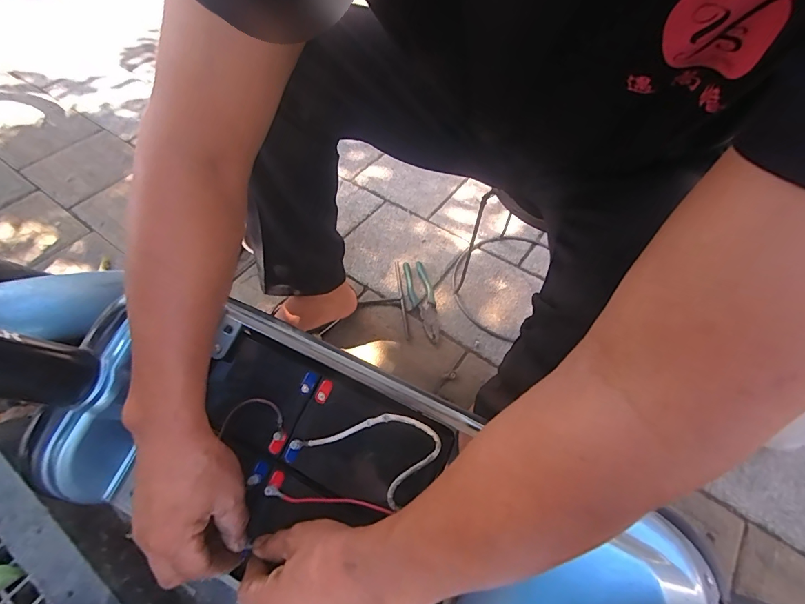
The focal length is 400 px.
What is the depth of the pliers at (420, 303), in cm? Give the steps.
Edges: (420, 261), (432, 344)
Real size parallel to the image plane ≈ 17.4 cm
Size in the image = sqrt((432 - 420)^2 + (344 - 261)^2) = 84 px
Distance = focal length * real size / size in the image = 400 * 17.4 / 84 = 82.9 cm
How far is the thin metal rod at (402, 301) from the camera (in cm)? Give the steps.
Edges: (396, 262), (408, 341)
Real size parallel to the image plane ≈ 16.8 cm
Size in the image = sqrt((408 - 396)^2 + (341 - 262)^2) = 80 px
Distance = focal length * real size / size in the image = 400 * 16.8 / 80 = 84.0 cm
